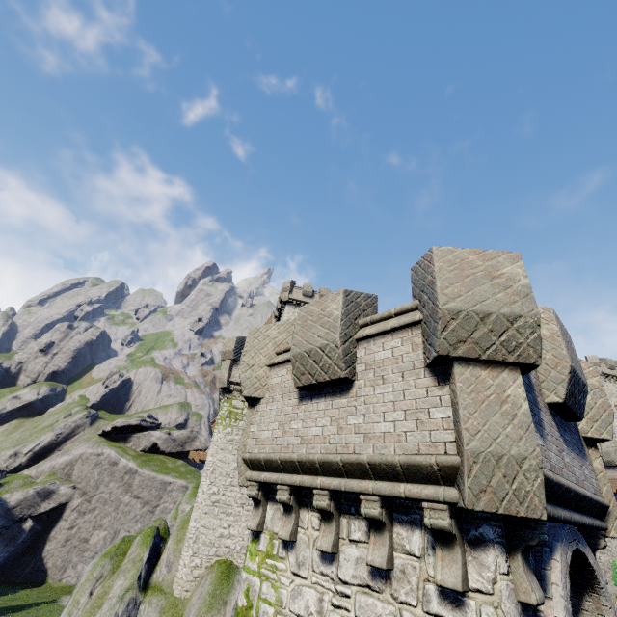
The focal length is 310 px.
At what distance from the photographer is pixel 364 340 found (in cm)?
581

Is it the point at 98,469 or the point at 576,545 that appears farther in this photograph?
the point at 98,469

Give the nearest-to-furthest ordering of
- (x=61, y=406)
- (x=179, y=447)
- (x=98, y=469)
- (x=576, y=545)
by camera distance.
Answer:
(x=576, y=545)
(x=98, y=469)
(x=179, y=447)
(x=61, y=406)

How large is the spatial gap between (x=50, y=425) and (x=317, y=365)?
7783cm

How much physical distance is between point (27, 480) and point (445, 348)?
2682 inches

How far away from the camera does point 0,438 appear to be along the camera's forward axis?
63.0 metres

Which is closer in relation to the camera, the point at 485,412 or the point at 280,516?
the point at 485,412

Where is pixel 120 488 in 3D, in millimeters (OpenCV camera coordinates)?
(-29498, 28285, 48531)

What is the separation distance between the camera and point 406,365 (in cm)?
493

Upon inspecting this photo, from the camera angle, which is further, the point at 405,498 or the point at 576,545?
the point at 576,545

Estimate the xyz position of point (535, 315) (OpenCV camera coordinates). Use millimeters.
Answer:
(3102, 99, 4215)

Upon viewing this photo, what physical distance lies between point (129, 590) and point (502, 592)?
20598 mm

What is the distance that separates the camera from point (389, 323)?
551 centimetres

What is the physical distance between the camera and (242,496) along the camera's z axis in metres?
19.9

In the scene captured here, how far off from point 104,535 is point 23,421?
137 ft

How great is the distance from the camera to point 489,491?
11.6 ft

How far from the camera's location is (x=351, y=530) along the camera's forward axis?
4.90 metres

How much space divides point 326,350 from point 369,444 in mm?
1765

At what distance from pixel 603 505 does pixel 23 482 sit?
224ft

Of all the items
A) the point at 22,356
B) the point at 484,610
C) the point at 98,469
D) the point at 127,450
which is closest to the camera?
the point at 484,610

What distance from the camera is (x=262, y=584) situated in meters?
5.65

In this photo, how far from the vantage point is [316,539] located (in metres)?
5.27

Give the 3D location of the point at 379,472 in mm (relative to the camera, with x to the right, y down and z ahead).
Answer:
(1039, 2410, 4523)
